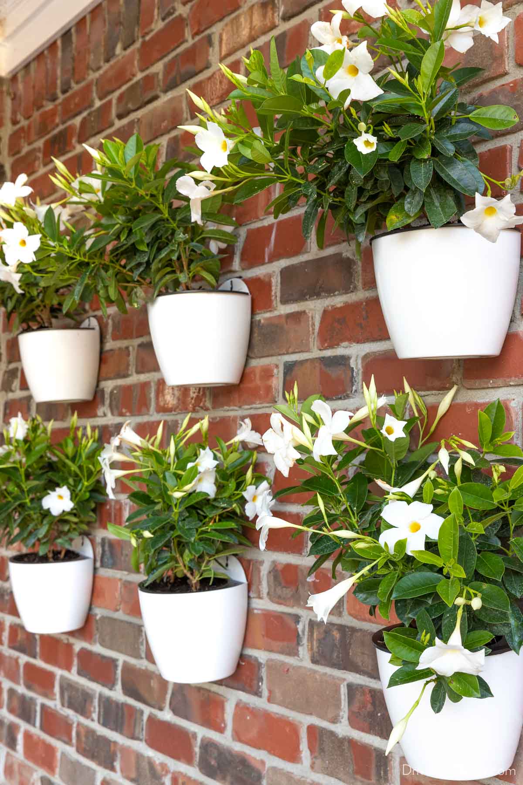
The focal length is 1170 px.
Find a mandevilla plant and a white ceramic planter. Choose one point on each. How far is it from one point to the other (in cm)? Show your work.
Mandevilla plant: pixel (187, 502), depth ≈ 170.7 cm
White ceramic planter: pixel (198, 629), depth ≈ 173.6 cm
Gap across the image ≈ 19.0 cm
Depth gap = 173.6 − 170.7 = 2.9 cm
Distance = √(gap across the image² + depth gap²) = √(19.0² + 2.9²) = 19.2 cm
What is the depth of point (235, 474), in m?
1.769
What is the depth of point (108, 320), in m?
2.207
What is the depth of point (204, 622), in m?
1.739
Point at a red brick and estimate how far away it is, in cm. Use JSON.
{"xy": [409, 370], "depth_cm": 160.2}
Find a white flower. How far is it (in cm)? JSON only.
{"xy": [354, 76], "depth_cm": 137.4}
